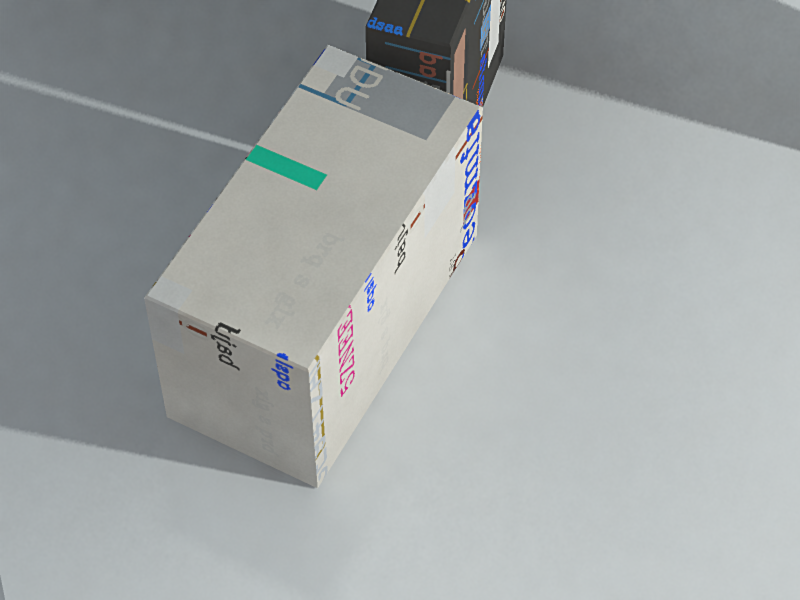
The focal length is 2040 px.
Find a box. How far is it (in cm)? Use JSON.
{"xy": [317, 263], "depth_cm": 65.8}
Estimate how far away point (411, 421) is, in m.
0.713
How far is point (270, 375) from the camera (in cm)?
65.0
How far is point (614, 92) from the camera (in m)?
0.796
